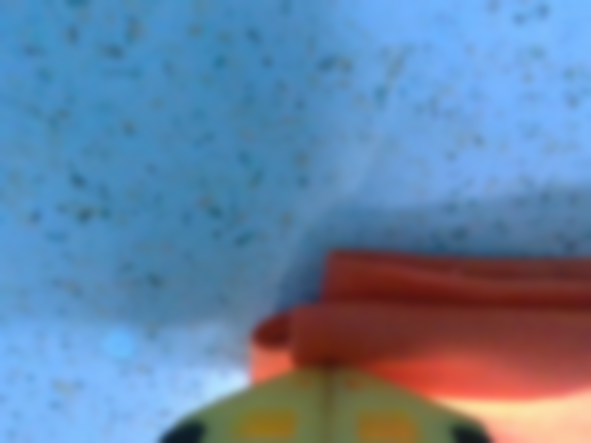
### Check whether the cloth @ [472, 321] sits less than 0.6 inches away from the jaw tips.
no

